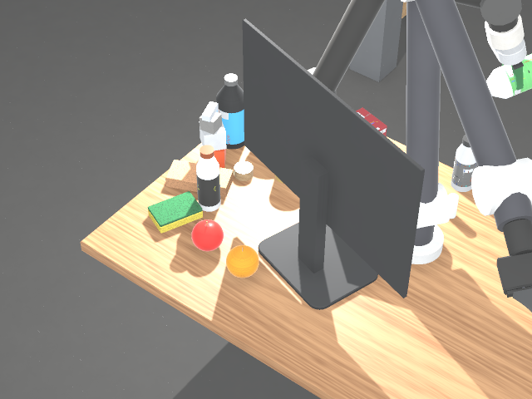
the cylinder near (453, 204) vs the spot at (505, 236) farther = the cylinder near (453, 204)
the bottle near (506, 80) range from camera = 8 feet
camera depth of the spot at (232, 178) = 8 feet
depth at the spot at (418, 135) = 7 feet
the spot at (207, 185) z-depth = 7 feet
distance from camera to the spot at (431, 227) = 7 feet
